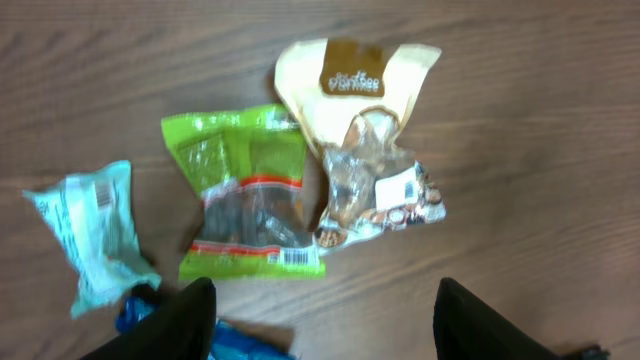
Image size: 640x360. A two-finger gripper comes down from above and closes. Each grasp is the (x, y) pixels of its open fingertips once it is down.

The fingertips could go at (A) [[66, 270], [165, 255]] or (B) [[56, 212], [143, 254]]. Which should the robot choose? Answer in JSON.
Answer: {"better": "A", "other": "finger_hits_object"}

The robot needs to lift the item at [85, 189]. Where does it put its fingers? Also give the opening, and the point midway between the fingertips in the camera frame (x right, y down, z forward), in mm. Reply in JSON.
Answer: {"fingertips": [[61, 248], [141, 231]], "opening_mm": 69, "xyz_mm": [-205, 55, 301]}

